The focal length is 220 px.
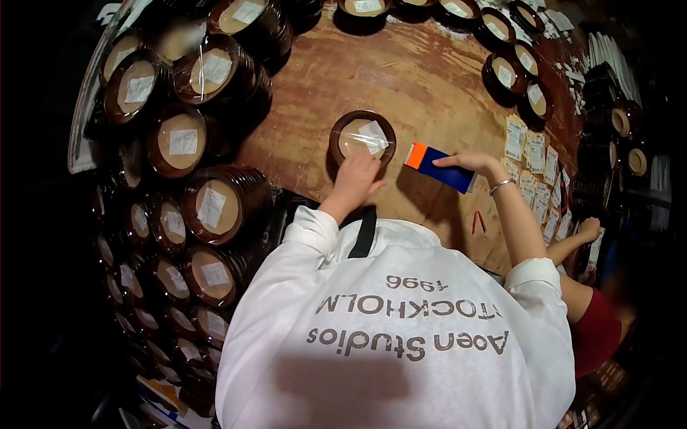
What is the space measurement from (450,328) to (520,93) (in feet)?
2.29

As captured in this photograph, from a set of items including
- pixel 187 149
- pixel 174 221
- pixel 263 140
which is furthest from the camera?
pixel 263 140

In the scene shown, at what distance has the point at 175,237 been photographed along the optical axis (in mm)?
382

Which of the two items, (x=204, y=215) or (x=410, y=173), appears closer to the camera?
(x=204, y=215)

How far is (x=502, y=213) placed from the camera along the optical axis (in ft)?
1.05

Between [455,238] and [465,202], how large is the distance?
0.365 feet

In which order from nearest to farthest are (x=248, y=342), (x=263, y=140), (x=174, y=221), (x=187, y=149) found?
(x=248, y=342), (x=187, y=149), (x=174, y=221), (x=263, y=140)

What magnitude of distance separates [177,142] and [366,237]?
0.43m

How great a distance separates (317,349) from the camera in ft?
0.59

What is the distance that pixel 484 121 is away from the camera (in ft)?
1.72

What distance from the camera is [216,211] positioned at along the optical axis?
371 mm

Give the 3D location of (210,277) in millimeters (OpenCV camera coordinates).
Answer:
(-319, 135, 399)

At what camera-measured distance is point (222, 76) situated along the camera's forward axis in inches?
11.50

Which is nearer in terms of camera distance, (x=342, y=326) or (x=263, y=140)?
(x=342, y=326)

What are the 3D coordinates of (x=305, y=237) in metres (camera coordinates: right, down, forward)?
(-0.082, 0.034, 0.359)

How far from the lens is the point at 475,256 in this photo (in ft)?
2.01

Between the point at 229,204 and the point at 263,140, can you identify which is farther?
the point at 263,140

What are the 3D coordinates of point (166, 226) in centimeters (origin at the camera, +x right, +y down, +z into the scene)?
(-44.3, 2.4, 37.7)

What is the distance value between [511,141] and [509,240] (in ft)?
1.40

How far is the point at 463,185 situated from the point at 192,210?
54.1 centimetres

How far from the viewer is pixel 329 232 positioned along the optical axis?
0.37 m

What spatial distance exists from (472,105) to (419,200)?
1.095ft

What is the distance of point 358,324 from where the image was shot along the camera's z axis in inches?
7.74
